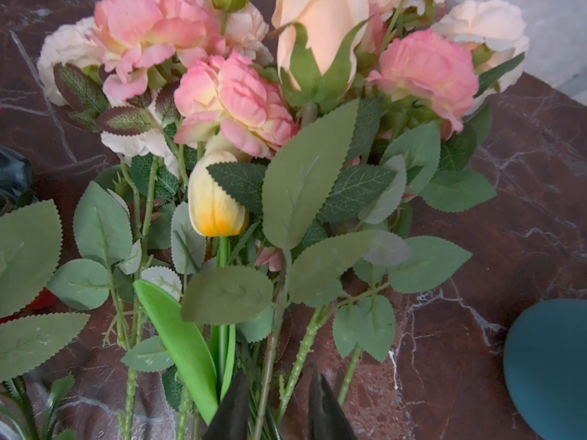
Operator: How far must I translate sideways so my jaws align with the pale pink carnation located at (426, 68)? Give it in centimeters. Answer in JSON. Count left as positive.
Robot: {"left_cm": -8.7}
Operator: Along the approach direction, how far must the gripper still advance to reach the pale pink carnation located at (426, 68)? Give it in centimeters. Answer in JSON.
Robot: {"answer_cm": 11.6}
